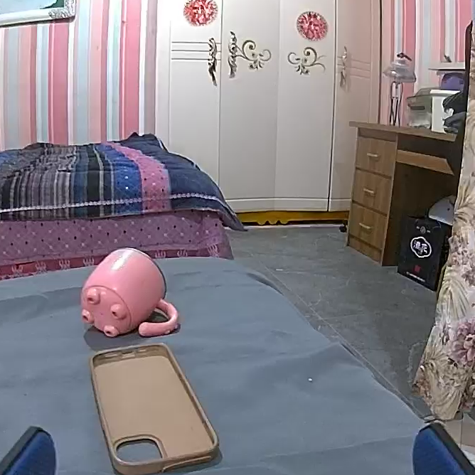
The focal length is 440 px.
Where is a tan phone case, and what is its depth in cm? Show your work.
Position in the image: (145, 399)
Edge pixels: (100, 419), (195, 396)
Size in pixels = sqrt((195 - 100)^2 + (419 - 396)^2) = 98 px
Real size: about 7.7 cm
Depth = focal length * real size / size in pixels = 440 * 7.7 / 98 = 34.6 cm
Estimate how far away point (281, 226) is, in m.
2.841
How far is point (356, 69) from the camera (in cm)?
264.0
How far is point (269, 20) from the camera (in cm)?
237.5
